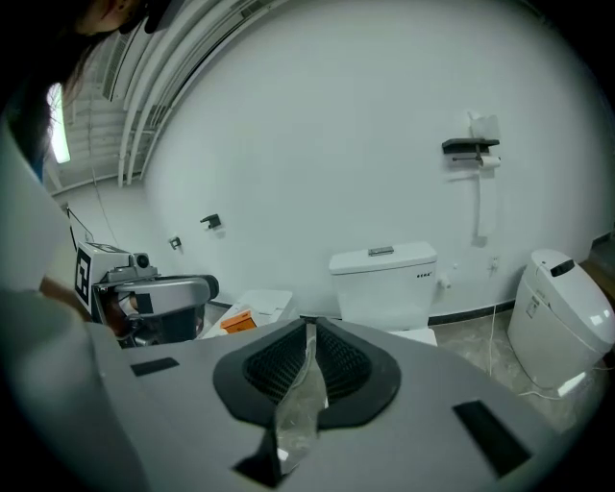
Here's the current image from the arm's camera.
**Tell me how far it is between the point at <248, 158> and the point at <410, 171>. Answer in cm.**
Around 93.4 centimeters.

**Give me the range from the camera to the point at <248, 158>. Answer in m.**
Around 0.822 meters.

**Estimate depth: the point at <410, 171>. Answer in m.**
Around 0.553 meters.

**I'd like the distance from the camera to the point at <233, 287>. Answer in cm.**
Around 142.0 centimeters.

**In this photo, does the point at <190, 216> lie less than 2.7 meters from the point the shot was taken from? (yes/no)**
Yes.

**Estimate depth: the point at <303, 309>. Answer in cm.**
Around 114.9 centimeters.

